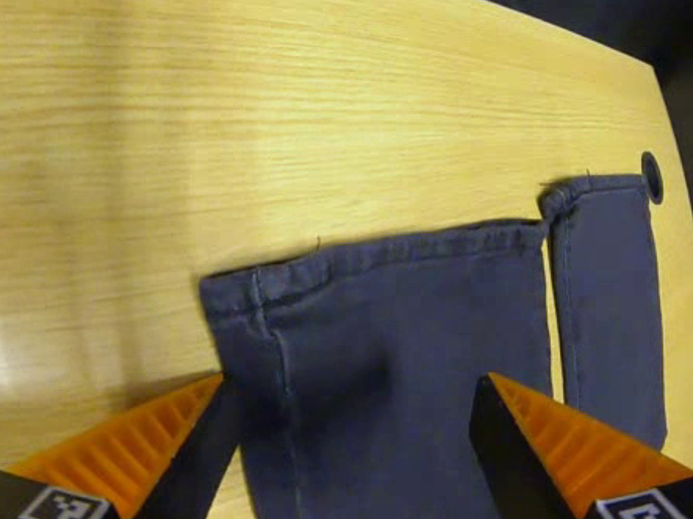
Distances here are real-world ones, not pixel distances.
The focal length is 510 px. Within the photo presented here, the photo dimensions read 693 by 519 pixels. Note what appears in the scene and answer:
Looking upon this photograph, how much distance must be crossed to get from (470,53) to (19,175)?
0.244 m

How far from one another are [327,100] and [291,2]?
0.181ft

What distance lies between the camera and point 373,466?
0.197m

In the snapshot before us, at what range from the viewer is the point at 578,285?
1.000 feet

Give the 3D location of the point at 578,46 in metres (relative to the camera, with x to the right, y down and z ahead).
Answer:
(0.197, -0.199, 0.353)

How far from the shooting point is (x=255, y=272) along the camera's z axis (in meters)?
0.174

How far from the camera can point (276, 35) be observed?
0.189 metres

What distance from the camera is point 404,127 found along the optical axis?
0.227 metres

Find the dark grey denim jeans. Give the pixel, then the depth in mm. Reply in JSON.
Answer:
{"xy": [371, 402], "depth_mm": 200}

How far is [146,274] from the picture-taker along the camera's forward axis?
15.8cm

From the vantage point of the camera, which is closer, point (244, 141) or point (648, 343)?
point (244, 141)

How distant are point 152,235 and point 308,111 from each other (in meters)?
0.087

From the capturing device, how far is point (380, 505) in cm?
19.7

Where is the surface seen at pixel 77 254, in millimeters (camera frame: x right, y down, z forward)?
(-87, 1, 145)

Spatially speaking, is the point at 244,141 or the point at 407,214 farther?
the point at 407,214

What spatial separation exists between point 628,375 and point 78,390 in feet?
1.234

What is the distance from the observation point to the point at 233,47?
0.178m

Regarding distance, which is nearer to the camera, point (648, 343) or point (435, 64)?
point (435, 64)
